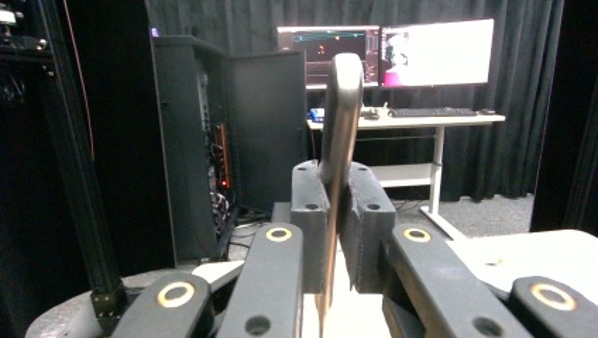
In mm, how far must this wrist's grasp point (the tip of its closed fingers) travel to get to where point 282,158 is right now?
1678

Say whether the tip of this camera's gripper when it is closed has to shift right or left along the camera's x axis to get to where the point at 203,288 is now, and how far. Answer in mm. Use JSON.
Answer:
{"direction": "left", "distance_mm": 28}

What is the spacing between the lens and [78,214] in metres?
1.122

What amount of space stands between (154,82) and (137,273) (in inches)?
33.13

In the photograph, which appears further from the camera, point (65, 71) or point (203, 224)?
point (203, 224)

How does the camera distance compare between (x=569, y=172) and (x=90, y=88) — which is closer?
(x=90, y=88)

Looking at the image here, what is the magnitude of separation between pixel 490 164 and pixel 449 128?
1.470 feet

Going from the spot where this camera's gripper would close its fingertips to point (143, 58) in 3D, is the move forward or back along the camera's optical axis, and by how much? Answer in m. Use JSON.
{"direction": "forward", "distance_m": 0.998}

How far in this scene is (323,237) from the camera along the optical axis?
80 mm

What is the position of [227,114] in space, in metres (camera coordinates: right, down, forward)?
(-0.451, -0.345, 1.909)

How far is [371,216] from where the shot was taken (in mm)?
79

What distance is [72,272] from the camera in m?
1.199

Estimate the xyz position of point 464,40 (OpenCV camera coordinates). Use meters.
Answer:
(0.916, -0.725, 1.692)

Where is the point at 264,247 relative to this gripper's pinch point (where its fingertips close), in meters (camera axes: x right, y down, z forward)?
(-0.018, 0.015, -0.044)

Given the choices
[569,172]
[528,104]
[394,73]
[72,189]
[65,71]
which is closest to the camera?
[65,71]

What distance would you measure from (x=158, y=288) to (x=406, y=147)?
7.078 feet

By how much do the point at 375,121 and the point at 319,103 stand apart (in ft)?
1.588

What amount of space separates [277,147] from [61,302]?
3.883 ft

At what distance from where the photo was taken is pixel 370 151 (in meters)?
2.081

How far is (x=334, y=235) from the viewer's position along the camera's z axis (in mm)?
98

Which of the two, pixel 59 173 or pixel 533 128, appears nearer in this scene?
pixel 59 173

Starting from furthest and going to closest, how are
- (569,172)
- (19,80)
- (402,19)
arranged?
(402,19) > (569,172) > (19,80)

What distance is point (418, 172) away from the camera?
6.594 ft

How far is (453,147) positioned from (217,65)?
5.548ft

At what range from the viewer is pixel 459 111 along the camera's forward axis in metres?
1.647

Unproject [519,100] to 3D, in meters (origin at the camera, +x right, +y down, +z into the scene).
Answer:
(1.543, -0.489, 2.133)

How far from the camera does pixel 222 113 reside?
189.6cm
